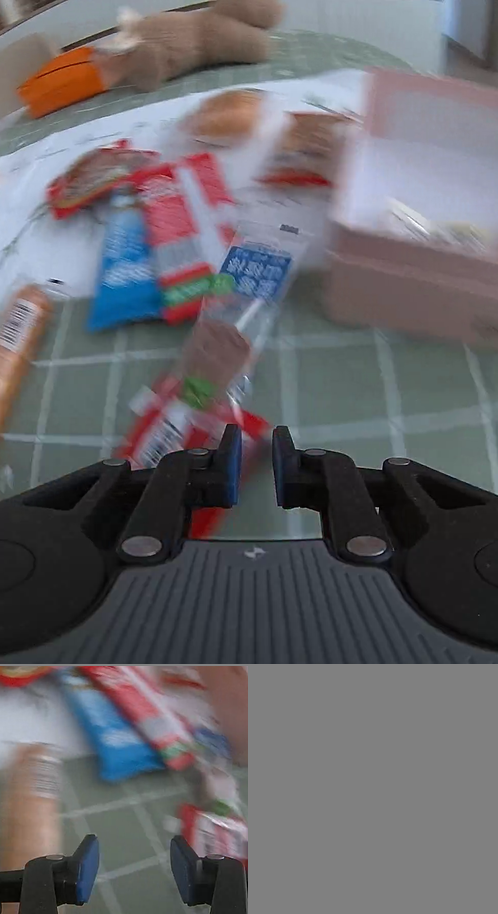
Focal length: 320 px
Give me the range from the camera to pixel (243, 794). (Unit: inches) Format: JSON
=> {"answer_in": 11.3}
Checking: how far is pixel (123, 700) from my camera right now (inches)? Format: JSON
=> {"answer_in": 10.8}
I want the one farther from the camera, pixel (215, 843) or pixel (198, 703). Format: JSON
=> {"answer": "pixel (198, 703)"}
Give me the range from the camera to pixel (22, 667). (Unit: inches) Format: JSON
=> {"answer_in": 10.5}
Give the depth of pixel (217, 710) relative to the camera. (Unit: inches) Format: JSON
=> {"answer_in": 13.5}
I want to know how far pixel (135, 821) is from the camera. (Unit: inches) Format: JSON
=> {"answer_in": 9.4}
